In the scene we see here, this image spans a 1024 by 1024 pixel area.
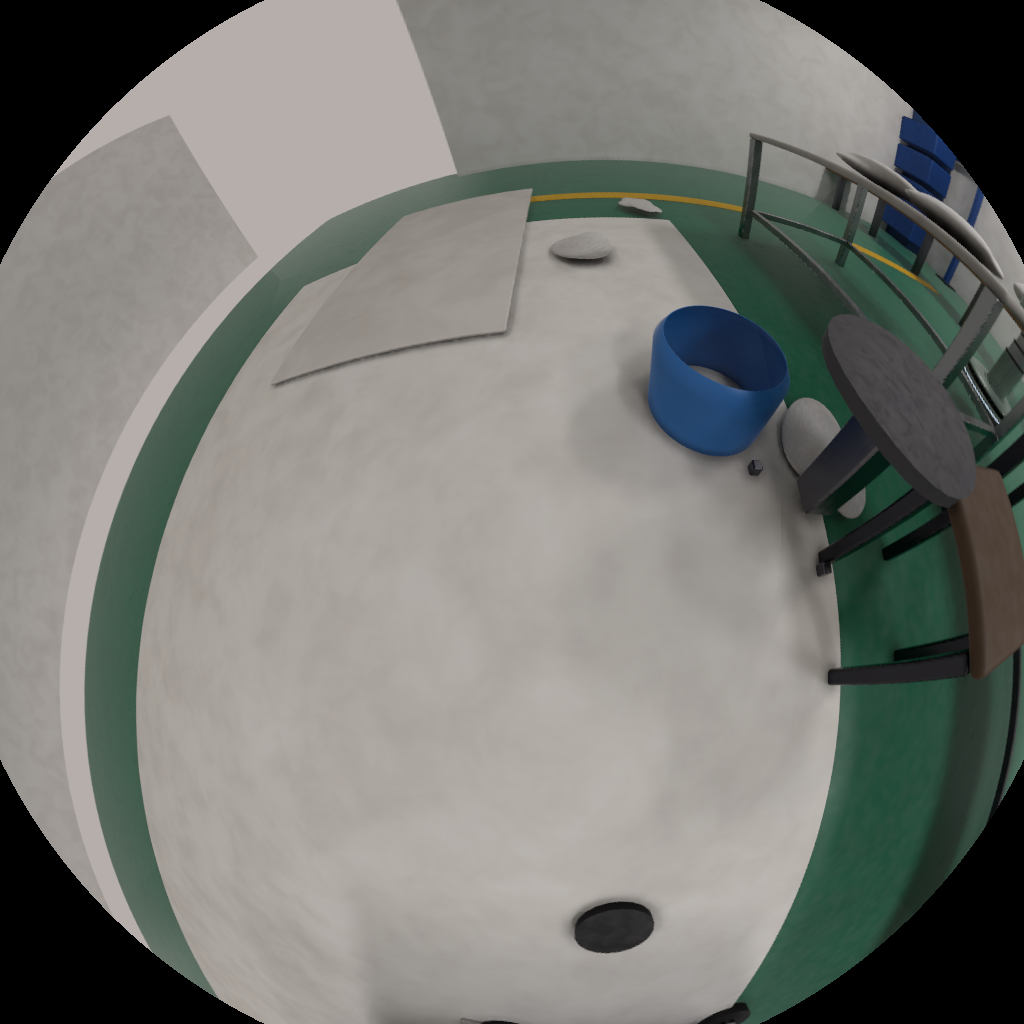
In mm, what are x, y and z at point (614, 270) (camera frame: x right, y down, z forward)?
(443, -1044, 1181)

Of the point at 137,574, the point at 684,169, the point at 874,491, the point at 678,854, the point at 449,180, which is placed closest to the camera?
the point at 678,854

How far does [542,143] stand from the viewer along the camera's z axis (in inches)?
98.93

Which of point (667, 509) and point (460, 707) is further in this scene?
point (667, 509)

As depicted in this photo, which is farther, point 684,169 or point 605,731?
point 684,169

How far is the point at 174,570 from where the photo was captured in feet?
3.30

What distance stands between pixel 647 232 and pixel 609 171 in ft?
7.38

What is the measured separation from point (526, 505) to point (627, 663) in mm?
420

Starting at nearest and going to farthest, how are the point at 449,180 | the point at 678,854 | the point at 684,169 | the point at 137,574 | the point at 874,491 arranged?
the point at 678,854, the point at 874,491, the point at 137,574, the point at 684,169, the point at 449,180

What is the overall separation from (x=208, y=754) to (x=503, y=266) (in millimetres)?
2325

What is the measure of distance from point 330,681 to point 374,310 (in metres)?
1.54

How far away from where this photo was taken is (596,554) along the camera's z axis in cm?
72.3

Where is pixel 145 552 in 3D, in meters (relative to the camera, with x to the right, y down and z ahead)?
(-2.147, 0.237, 1.168)

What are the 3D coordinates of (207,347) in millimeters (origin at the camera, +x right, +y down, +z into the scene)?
(-3154, -1704, 2256)

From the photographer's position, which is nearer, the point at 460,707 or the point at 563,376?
the point at 460,707

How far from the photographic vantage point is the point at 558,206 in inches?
68.04

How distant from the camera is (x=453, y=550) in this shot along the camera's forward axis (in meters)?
0.79

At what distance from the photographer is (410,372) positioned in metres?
1.10

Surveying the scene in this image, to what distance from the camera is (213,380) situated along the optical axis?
173.2 cm

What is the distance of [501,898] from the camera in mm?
414

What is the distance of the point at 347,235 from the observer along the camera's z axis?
2539 millimetres

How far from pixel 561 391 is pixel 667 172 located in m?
3.94

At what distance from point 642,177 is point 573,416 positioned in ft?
11.24
